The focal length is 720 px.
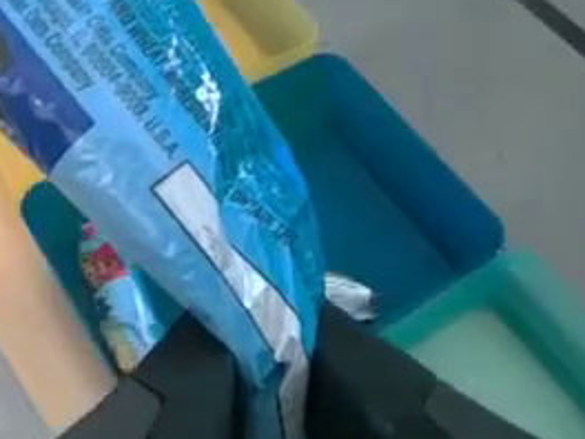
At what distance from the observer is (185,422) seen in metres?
0.064

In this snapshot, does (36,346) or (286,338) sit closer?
(286,338)

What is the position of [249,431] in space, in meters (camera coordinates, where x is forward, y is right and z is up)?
(0.084, -0.005, -0.025)

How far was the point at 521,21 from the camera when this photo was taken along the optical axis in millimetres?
1959

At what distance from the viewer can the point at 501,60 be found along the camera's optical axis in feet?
6.156

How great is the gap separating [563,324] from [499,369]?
5.2 centimetres

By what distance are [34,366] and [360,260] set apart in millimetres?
232

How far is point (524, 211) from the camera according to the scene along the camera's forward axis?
1642 millimetres

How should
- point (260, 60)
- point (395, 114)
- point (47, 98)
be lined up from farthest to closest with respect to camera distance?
1. point (260, 60)
2. point (395, 114)
3. point (47, 98)

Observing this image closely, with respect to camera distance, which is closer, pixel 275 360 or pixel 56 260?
pixel 275 360

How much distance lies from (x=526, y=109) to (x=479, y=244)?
1.407 meters

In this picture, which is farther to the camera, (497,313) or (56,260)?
(497,313)

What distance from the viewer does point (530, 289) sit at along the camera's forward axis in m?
0.466

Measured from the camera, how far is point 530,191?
167.4 centimetres

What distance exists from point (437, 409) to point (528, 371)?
1.478 ft

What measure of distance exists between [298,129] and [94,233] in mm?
185

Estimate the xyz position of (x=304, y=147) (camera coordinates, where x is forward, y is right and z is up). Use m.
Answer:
(0.559, 0.007, 0.056)

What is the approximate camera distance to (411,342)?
0.459 m

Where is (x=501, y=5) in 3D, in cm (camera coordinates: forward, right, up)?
(198.0, 54.4, 56.7)

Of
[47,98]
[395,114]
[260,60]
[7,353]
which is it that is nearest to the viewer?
[47,98]

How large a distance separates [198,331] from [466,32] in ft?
6.379

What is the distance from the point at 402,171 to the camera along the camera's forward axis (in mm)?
523

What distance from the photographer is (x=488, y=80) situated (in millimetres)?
1833
